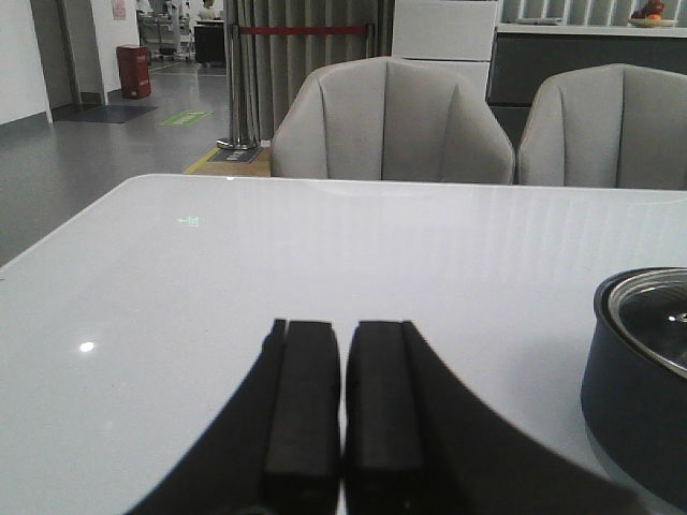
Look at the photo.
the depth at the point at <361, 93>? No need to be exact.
113 cm
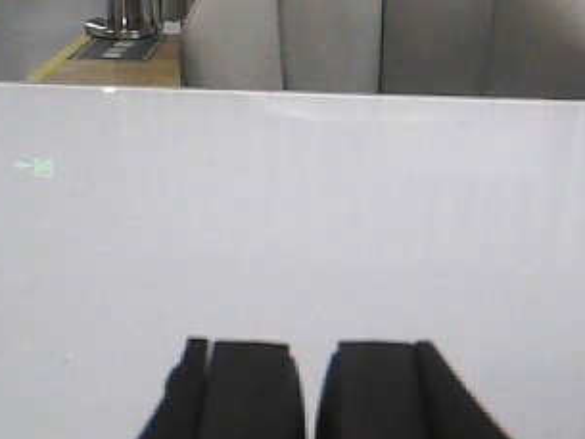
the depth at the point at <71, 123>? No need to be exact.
78 cm
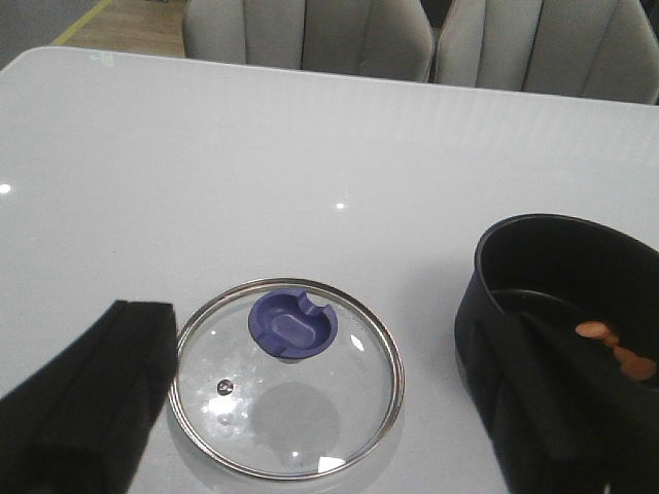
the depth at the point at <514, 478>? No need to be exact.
8 cm
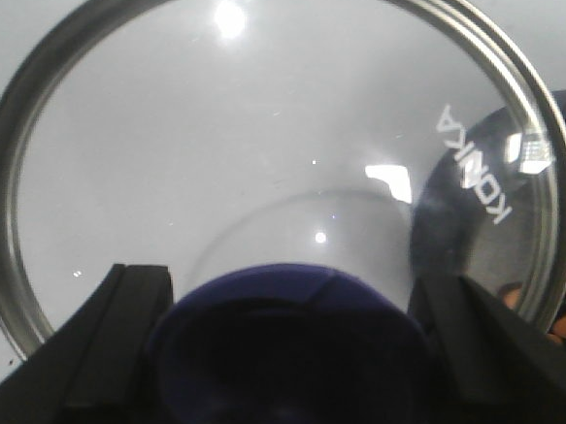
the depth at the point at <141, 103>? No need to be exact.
25 cm
